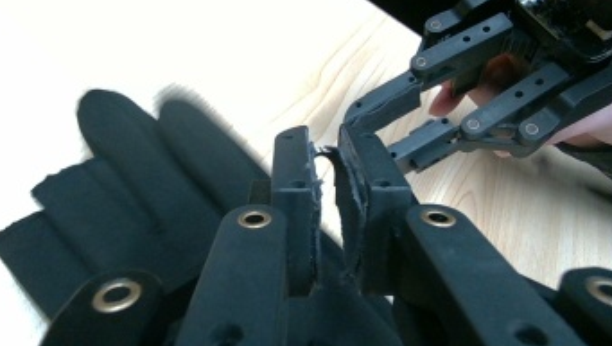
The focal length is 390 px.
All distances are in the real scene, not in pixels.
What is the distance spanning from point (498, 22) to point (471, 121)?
0.060 meters

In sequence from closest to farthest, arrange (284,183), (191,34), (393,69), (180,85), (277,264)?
(277,264) → (284,183) → (180,85) → (191,34) → (393,69)

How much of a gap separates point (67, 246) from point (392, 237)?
0.131 m

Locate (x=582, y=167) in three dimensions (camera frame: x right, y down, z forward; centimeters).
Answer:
(23.9, -0.5, 34.0)

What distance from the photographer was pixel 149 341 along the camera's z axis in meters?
0.053

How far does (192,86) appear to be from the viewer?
222mm

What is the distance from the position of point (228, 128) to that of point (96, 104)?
0.220 feet

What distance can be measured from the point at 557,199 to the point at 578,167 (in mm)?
66

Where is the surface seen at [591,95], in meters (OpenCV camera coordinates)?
(0.119, -0.032, 0.163)

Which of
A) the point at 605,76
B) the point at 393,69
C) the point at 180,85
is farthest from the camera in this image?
the point at 393,69

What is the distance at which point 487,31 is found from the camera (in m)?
0.195

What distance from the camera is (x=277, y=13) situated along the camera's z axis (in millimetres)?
299

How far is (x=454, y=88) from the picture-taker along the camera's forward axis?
22.9 cm

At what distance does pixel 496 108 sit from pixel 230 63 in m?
0.156

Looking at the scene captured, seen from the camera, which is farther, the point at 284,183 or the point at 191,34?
the point at 191,34

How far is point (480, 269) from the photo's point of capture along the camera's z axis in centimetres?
6.1

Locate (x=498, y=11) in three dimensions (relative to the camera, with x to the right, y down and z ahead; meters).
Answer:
(0.099, -0.084, 0.201)

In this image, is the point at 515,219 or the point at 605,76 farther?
the point at 515,219

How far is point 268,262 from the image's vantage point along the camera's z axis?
0.207 feet

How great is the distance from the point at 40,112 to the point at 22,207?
51 millimetres

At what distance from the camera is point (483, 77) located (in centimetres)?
23.0

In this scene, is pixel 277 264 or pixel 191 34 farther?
pixel 191 34

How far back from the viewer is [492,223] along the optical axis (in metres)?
0.252
